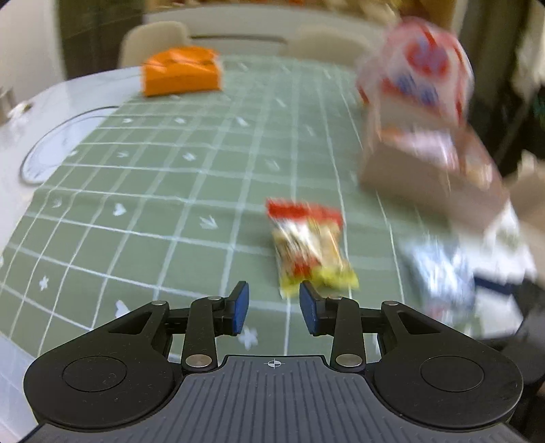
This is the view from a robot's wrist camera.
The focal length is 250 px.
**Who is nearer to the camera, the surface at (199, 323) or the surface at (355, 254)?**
surface at (199, 323)

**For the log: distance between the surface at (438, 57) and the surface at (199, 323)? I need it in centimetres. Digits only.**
48.0

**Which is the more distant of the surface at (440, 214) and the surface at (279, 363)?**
surface at (440, 214)

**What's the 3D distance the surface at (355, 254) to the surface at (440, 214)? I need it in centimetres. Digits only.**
14.6

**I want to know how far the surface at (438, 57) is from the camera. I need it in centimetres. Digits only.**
28.6

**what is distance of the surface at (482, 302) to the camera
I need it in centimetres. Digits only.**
18.9

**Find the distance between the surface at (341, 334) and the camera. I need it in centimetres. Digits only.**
7.3

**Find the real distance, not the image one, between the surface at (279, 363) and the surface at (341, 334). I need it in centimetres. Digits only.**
2.3

